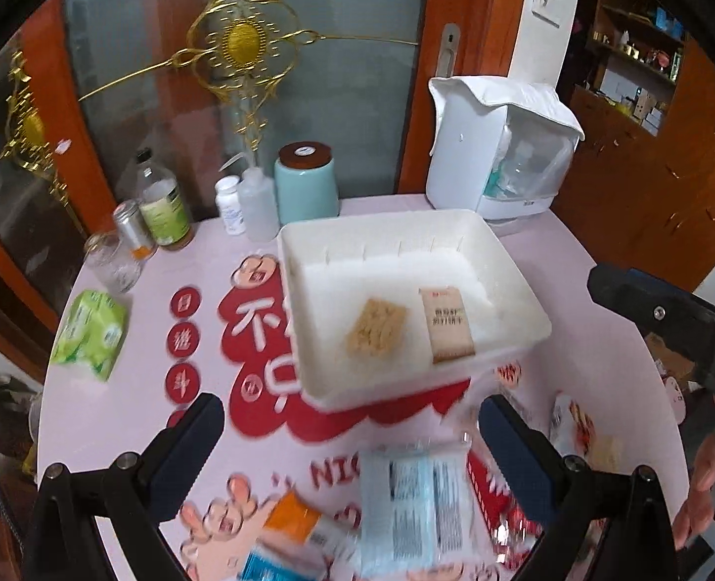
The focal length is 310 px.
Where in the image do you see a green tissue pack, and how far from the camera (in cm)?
(89, 335), 31.7 cm

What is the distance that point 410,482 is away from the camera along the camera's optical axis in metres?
0.27

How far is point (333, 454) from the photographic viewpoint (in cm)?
30.6

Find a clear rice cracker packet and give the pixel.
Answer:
(376, 327)

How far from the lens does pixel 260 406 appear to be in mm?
333

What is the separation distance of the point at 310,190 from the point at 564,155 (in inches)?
18.80

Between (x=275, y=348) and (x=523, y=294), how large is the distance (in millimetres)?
346

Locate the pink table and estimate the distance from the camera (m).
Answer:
(562, 293), 0.492 m

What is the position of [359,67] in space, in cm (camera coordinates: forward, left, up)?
(42.4, -0.7, 38.8)

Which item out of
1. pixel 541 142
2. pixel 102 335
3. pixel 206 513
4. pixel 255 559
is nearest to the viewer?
pixel 255 559

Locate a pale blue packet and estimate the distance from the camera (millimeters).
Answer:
(412, 505), 251 millimeters

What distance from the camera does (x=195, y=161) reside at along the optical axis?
47.1 centimetres

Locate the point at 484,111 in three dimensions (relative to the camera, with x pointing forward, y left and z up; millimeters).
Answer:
(357, -184, 262)

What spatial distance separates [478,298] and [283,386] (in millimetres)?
322

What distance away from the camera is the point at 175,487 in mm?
61

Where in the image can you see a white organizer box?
[504, 149]

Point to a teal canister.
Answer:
(307, 180)

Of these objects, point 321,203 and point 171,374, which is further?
point 321,203

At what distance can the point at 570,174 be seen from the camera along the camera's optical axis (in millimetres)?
1612

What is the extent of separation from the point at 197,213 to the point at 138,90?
29.3 cm

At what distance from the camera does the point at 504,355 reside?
0.32 m

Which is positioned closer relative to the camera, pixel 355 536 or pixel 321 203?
pixel 355 536

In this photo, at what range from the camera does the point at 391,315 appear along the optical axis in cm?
39.4
